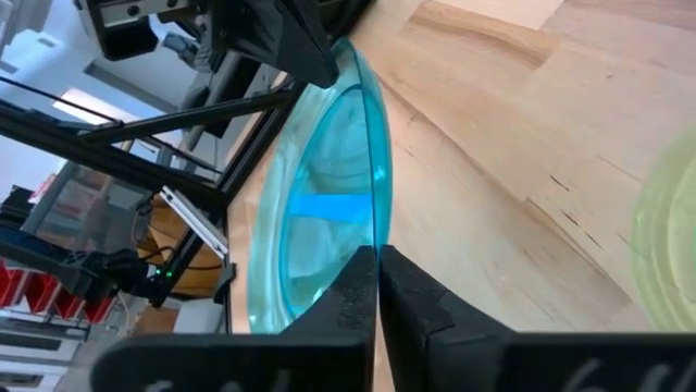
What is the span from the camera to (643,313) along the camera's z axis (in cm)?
14.4

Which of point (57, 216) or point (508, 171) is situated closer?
point (508, 171)

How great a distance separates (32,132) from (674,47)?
644 millimetres

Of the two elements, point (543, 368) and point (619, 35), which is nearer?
point (543, 368)

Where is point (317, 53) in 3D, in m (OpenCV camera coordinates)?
(-0.015, -0.079, 0.191)

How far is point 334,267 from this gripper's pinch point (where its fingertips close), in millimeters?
37

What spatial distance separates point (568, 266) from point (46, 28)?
537.7 centimetres

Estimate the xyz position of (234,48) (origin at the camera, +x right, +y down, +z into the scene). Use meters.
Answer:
(-0.068, -0.093, 0.217)

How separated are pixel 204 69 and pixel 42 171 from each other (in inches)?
154.05

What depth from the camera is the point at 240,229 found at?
53.0 centimetres

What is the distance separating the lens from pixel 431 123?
0.293 meters

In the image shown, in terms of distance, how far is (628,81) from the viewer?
0.606 ft

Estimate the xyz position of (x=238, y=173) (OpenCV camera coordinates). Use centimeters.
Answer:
(-17.8, -4.2, 58.9)

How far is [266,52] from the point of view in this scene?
20.7 cm

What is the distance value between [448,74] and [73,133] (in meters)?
0.496

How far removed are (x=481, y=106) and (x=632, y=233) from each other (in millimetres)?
134

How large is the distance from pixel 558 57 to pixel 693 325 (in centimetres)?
16.5

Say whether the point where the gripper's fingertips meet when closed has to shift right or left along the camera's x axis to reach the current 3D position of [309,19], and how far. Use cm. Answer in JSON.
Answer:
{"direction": "left", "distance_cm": 3.0}

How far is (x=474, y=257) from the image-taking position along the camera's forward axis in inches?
8.39

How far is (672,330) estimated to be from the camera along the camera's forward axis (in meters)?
0.135

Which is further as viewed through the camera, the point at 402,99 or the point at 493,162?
the point at 402,99

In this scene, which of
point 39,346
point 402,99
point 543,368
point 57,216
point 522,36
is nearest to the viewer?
point 543,368

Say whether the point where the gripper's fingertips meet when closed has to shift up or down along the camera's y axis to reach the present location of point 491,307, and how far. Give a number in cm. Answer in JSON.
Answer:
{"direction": "down", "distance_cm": 4.1}

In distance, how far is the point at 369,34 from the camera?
1.482 feet

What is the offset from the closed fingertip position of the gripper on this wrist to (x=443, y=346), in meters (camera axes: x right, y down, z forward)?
(0.005, 0.004, -0.055)

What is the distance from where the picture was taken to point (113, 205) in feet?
3.565

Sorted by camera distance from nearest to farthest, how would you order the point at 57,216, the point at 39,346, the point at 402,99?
the point at 402,99 < the point at 57,216 < the point at 39,346
